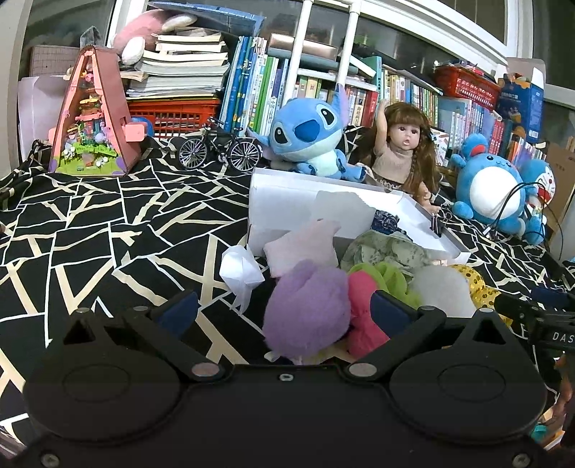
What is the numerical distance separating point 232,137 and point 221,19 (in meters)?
0.265

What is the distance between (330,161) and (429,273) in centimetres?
33.4

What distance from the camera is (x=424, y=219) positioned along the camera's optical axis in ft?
1.386

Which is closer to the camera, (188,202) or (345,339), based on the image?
(345,339)

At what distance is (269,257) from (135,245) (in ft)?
0.464

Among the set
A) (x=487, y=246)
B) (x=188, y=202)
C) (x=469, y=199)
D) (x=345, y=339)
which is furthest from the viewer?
(x=469, y=199)

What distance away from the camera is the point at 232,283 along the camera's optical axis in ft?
0.683

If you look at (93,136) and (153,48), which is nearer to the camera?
(93,136)

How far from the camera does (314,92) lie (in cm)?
56.8

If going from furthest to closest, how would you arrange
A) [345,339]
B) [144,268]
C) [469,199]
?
[469,199] → [144,268] → [345,339]

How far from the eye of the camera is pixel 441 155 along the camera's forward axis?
2.088 feet

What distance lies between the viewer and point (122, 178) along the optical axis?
401mm

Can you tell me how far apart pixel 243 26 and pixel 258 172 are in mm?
325

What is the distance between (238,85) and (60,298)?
513 millimetres

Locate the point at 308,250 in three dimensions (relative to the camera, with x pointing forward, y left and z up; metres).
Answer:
(0.224, -0.019, -0.019)

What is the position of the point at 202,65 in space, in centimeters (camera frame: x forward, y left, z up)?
(45.7, 16.9, 32.8)

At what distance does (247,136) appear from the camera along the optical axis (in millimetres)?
553

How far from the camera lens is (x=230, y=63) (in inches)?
20.05

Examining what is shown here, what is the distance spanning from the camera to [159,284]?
0.207 meters

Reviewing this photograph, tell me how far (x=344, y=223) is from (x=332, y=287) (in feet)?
0.574

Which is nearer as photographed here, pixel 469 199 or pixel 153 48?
pixel 153 48

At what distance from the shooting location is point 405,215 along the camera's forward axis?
463mm

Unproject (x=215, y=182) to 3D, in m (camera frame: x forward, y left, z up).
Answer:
(0.453, 0.124, 0.078)
